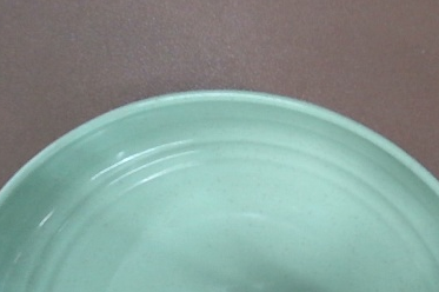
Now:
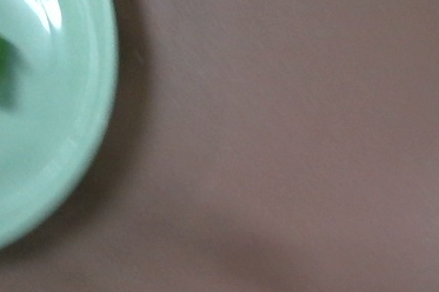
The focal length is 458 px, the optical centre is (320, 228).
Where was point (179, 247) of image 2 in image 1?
out of view
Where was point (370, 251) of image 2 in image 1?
out of view
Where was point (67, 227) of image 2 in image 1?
out of view
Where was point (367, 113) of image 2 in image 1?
out of view
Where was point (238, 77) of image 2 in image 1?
out of view
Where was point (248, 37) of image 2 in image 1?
out of view
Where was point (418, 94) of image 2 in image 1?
out of view
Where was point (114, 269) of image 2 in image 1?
out of view
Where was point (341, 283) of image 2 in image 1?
out of view
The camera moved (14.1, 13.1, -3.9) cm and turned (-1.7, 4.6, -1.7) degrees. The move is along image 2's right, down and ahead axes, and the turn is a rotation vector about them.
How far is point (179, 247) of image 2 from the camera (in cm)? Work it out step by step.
Match in image 1: out of view, so can't triangulate
Estimated depth ~ 23.6 cm
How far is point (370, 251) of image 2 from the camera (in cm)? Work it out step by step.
Match in image 1: out of view, so can't triangulate
Estimated depth ~ 24.2 cm
